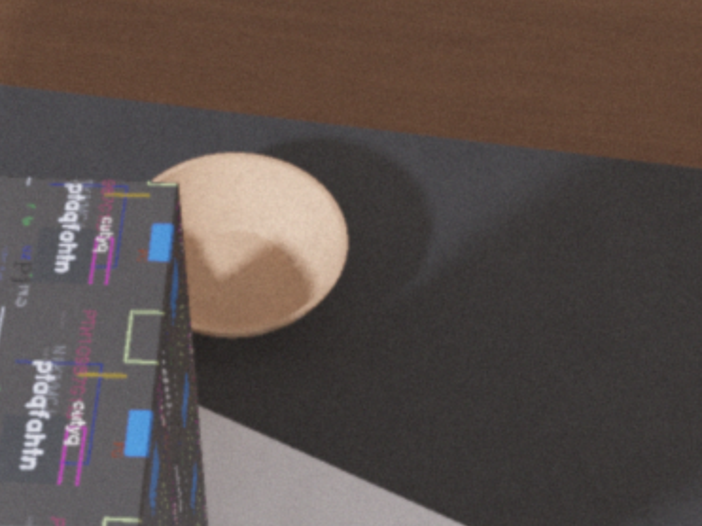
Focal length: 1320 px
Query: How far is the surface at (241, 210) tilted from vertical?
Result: ~44°
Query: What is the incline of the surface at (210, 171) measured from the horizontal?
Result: ~64°
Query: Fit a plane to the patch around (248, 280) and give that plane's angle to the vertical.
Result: ~90°
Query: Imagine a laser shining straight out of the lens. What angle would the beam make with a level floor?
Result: ~53°
